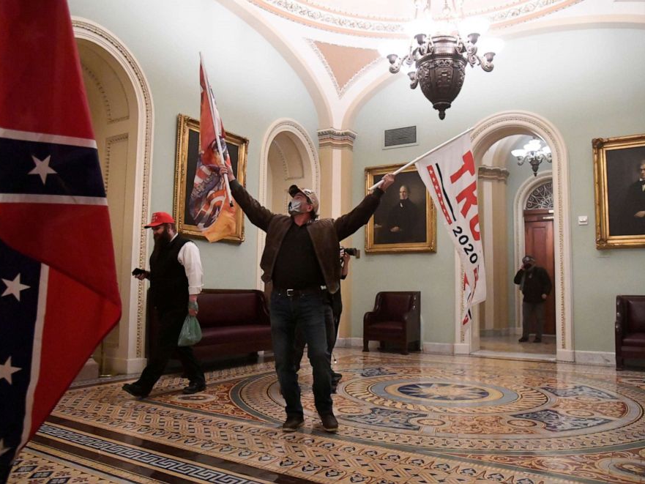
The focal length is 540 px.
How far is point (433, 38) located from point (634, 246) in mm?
4211

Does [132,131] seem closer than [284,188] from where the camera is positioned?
Yes

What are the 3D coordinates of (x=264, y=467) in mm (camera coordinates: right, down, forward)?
(-323, 1259, 3038)

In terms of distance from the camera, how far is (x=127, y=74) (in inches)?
256

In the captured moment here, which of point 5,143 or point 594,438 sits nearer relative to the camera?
point 5,143

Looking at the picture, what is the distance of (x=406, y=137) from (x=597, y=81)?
10.1 ft

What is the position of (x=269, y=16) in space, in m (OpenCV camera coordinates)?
(-0.84, -3.61, 8.70)

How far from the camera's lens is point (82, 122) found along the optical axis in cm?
159

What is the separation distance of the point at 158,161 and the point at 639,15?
6.97 metres

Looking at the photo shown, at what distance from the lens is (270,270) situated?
377 centimetres

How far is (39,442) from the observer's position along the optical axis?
349 centimetres

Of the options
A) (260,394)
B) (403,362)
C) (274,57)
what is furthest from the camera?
(274,57)

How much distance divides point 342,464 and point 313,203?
1.73 meters

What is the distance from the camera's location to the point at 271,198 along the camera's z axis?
10578 millimetres

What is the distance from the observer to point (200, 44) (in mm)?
7606

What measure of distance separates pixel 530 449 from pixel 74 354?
3007 mm

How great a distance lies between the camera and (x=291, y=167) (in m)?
10.0

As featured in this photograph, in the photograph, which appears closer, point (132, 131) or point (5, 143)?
point (5, 143)

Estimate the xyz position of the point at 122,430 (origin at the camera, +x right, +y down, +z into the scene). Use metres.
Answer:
(-1.40, 1.32, 3.79)

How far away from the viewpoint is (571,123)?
8354mm

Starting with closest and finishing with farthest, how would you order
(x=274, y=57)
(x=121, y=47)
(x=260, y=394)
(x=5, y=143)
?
(x=5, y=143), (x=260, y=394), (x=121, y=47), (x=274, y=57)

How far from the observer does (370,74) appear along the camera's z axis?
9.86 m

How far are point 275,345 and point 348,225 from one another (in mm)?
985
